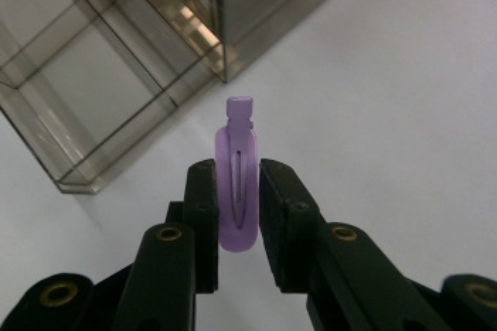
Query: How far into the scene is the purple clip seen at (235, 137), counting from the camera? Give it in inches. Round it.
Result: Roughly 4 inches.
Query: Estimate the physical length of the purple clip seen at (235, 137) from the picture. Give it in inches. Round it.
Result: close to 2 inches
